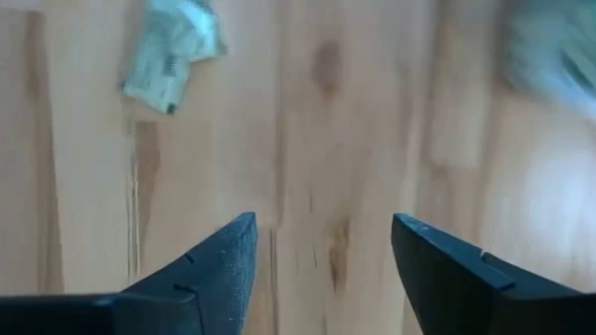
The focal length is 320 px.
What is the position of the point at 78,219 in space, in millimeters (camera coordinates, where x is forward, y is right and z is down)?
(184, -127, 30)

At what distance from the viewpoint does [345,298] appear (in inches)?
8.63

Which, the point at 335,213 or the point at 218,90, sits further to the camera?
the point at 335,213

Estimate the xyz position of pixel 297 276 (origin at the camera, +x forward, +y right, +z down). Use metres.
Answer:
(0.211, 0.000, 0.072)

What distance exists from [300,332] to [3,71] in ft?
0.760

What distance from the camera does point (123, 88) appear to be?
0.174 meters

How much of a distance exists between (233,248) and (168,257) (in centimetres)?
13.7

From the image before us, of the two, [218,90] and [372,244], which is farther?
[372,244]

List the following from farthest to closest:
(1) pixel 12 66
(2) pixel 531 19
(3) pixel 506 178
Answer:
(3) pixel 506 178
(2) pixel 531 19
(1) pixel 12 66

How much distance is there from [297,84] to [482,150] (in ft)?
0.439

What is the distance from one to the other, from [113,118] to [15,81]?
0.168 ft

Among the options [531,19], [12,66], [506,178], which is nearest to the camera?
[12,66]

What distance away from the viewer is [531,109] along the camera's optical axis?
21.9 centimetres

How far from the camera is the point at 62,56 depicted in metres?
0.170

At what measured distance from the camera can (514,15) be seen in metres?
0.204

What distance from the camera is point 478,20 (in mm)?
203

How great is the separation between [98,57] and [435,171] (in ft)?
0.703

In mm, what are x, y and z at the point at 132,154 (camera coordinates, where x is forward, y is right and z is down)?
(183, -95, -8)

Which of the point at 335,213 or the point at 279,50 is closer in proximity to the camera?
the point at 279,50

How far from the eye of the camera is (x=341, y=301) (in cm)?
21.9

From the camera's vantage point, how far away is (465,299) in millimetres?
67

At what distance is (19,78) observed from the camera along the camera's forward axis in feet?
0.552

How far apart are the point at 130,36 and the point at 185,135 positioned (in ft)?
0.195
